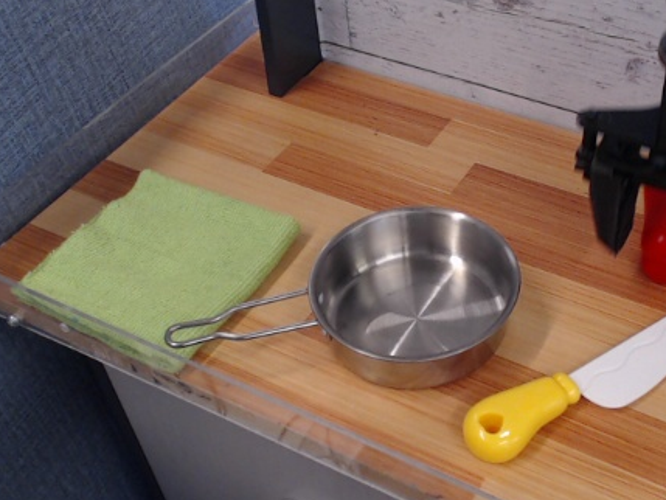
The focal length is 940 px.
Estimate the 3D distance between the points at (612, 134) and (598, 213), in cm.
4.1
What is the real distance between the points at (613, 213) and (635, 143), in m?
0.038
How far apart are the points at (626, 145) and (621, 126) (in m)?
0.014
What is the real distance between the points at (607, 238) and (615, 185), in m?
0.033
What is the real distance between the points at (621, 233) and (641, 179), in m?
0.036
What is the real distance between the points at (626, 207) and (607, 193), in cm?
2.3
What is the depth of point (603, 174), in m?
0.414
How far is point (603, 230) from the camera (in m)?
0.437
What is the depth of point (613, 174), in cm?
41.3
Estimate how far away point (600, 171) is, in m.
0.414
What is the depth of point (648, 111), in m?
0.416
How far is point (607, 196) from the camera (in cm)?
42.1
